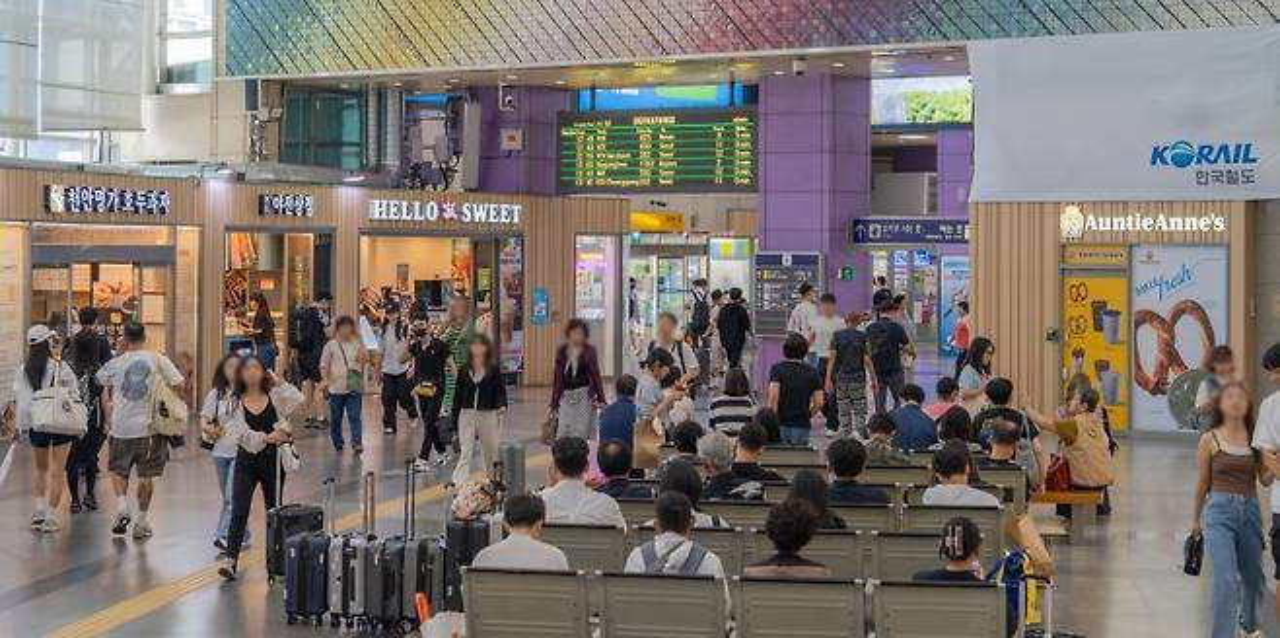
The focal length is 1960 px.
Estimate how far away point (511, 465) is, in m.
13.805
